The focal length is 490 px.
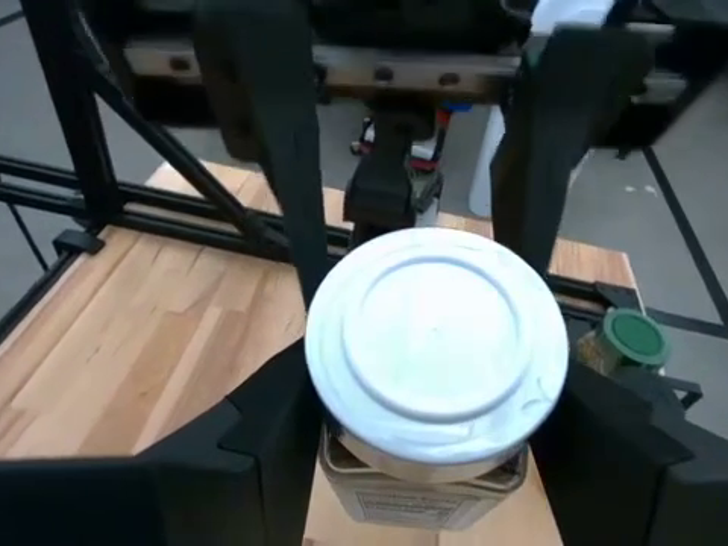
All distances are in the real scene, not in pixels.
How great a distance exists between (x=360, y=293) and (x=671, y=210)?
2.691 metres

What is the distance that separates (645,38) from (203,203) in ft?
2.183

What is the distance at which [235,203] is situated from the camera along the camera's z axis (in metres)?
0.632

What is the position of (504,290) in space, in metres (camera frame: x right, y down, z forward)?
(0.025, 0.003, 0.086)

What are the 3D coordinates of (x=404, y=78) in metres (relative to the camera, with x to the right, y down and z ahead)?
(0.012, -0.059, 0.149)

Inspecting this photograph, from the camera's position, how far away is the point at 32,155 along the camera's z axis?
204.4 centimetres

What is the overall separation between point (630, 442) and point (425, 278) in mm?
41

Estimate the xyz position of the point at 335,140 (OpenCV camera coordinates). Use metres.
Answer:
(-0.133, -0.636, 2.369)

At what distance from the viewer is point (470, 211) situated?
2031 mm

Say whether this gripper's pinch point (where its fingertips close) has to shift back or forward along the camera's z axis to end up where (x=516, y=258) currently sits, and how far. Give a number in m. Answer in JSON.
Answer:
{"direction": "back", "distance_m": 0.018}

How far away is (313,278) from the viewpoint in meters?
0.118

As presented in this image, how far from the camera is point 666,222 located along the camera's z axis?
2.232 meters

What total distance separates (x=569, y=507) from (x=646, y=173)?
2905mm

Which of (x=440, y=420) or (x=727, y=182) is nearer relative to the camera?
(x=440, y=420)

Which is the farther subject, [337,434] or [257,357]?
[257,357]

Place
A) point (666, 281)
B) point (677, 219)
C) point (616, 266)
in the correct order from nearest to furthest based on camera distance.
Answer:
point (616, 266)
point (666, 281)
point (677, 219)

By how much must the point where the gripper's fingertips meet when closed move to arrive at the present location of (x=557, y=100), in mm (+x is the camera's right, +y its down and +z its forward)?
(37, -64, 18)

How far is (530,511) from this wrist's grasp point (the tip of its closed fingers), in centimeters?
45.1

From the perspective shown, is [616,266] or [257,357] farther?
[616,266]

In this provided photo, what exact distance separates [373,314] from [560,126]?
0.263 ft

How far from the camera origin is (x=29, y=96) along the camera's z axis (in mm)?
2362

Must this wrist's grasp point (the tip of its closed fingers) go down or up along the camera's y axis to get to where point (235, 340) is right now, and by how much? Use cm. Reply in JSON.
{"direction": "down", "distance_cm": 5.9}

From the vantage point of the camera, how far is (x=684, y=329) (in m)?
1.746

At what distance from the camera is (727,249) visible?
2.141 m

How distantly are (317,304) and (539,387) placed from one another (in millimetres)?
40

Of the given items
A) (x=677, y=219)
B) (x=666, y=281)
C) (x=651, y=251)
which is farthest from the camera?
(x=677, y=219)

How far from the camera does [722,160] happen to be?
276.5 centimetres
